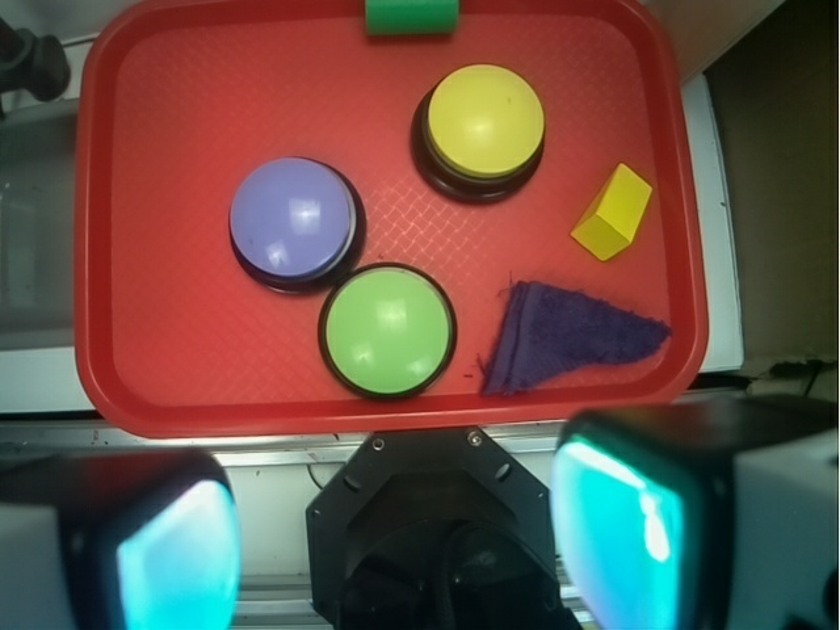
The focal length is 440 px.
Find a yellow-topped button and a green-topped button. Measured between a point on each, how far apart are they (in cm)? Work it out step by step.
Yellow-topped button: pixel (482, 129), depth ≈ 25.1 cm
Green-topped button: pixel (387, 330), depth ≈ 24.6 cm
Difference in the image plane ≈ 13.0 cm
Depth difference = 25.1 − 24.6 = 0.5 cm
Distance = √(difference in the image plane² + depth difference²) = √(13.0² + 0.5²) = 13.0 cm
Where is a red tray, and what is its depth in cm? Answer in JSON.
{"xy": [159, 341], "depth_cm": 27.7}
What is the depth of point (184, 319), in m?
0.278
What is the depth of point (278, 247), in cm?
24.8
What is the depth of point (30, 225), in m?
0.280
